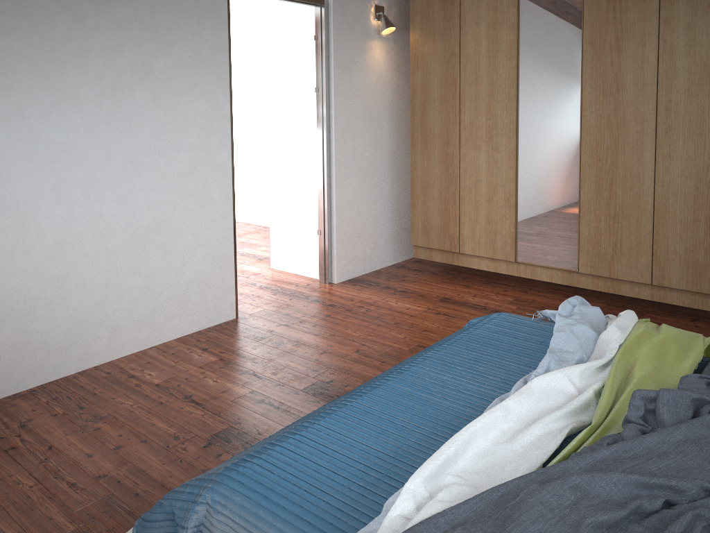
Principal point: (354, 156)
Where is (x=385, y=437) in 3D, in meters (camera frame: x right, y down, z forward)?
(0.09, 0.85, 1.84)

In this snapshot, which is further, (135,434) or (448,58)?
(448,58)

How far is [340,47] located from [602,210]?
6.92 ft

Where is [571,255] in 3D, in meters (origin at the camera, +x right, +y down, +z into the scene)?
(1.42, 0.64, 3.96)

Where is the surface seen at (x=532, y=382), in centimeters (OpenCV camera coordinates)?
(59, 75, 201)

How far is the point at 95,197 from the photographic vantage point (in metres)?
3.06

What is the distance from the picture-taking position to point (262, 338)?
3.45 meters

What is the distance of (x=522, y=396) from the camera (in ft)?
6.33

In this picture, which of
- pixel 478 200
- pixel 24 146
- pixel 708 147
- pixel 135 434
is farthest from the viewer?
pixel 478 200

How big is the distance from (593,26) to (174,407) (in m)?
3.17

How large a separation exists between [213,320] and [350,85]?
6.37 ft

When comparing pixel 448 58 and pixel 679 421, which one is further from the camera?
pixel 448 58

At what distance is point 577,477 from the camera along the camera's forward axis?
138cm

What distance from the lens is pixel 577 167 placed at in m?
3.89

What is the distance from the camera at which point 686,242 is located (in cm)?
350

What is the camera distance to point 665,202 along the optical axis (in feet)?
11.7

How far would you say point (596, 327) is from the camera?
2.60 m

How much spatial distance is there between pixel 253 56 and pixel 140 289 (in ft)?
12.8

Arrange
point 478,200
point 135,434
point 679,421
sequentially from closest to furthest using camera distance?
point 679,421 → point 135,434 → point 478,200

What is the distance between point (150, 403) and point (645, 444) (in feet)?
6.74

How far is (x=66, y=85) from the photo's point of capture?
2.93 m

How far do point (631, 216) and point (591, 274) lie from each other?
1.53ft

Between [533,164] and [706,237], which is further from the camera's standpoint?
[533,164]
